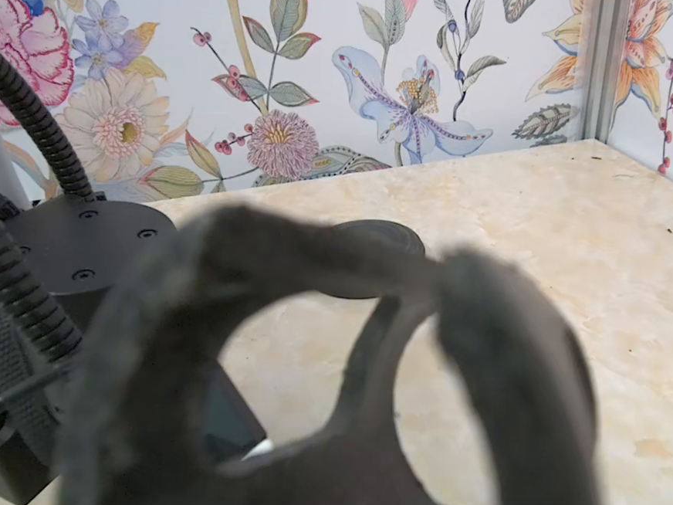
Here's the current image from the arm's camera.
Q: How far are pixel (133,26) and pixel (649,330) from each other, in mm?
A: 605 mm
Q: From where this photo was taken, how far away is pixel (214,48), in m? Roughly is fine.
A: 0.66 m
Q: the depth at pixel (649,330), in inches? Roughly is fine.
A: 14 in
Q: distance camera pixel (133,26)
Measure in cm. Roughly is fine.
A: 64 cm
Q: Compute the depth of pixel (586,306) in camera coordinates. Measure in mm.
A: 386 mm
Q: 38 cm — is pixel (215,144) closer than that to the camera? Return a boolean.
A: False
